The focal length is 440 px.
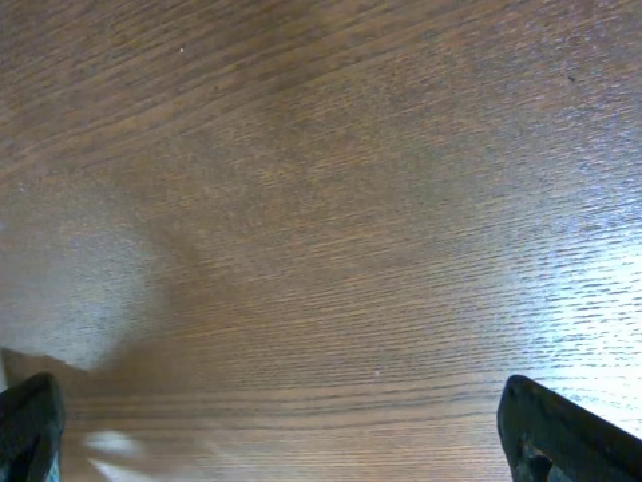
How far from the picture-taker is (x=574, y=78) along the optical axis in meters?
0.154

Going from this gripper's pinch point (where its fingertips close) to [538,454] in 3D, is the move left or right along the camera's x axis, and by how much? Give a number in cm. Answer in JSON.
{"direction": "right", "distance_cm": 5.1}

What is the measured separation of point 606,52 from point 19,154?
249 mm

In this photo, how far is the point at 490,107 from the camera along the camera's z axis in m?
0.162

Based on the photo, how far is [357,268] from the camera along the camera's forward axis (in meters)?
0.195

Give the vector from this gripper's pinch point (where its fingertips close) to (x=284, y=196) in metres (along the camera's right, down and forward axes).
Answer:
(-0.006, -0.054, 0.093)

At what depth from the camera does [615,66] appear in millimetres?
152

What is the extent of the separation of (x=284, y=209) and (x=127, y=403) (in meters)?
0.167

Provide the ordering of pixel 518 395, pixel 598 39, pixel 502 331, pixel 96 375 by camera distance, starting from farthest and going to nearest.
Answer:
1. pixel 96 375
2. pixel 502 331
3. pixel 598 39
4. pixel 518 395

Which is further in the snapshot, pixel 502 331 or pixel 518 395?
pixel 502 331

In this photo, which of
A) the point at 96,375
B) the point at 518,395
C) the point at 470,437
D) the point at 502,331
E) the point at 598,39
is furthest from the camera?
the point at 96,375

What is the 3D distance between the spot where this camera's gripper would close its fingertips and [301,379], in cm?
13.5

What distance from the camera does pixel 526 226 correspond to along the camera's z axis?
0.176 m

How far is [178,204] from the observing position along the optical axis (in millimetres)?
197

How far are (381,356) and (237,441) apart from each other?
0.352 feet

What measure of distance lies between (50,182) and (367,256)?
0.160 metres

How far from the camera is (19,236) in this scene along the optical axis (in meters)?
0.220

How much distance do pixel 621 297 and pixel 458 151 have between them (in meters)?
0.087

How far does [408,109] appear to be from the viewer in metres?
0.166

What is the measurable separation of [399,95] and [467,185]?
0.043m

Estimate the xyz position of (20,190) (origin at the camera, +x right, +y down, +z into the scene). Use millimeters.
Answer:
(-156, -26, 209)

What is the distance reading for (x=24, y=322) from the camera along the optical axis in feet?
0.803

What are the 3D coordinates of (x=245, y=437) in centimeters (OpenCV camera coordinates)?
(-4.4, 11.4, 24.8)

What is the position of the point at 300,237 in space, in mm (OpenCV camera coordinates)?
(-10, -1, 193)

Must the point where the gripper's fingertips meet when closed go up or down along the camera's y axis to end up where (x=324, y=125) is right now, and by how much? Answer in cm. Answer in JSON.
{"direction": "up", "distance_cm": 8.0}

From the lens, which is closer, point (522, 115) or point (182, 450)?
point (522, 115)

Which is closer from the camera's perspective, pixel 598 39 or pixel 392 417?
pixel 598 39
